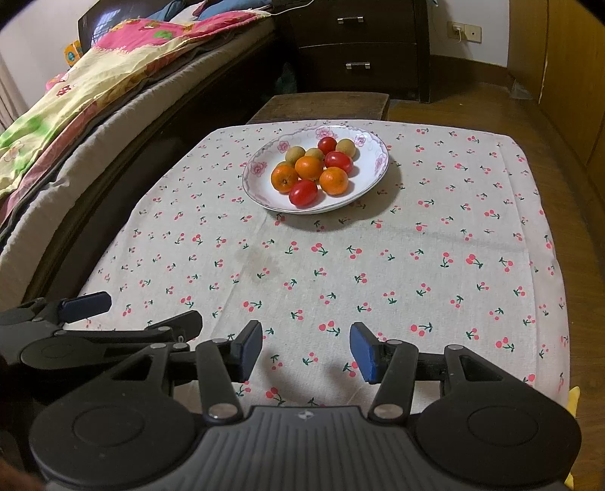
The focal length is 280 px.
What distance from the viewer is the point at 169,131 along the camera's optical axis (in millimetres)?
491

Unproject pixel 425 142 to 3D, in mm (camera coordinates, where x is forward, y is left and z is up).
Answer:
(362, -177, 178)

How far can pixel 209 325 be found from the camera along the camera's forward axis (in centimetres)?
27.1

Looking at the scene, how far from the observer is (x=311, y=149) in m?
0.36

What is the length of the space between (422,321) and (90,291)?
17.16 inches

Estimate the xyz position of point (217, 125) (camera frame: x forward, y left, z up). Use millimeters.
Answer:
(637, 223, 351)

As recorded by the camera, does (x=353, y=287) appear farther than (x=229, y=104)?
No

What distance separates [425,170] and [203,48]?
2.078 ft

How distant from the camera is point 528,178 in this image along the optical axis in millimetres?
278

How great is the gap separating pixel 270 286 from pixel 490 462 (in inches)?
10.17

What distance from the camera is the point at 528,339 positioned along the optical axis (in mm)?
186

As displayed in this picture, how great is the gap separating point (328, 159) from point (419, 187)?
11.9 cm

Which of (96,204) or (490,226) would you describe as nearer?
(490,226)

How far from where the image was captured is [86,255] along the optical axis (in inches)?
13.85

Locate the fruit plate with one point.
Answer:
(373, 172)

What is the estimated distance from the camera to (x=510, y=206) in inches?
10.48

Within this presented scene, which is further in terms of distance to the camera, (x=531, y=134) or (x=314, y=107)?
(x=531, y=134)

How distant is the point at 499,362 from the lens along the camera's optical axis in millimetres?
187
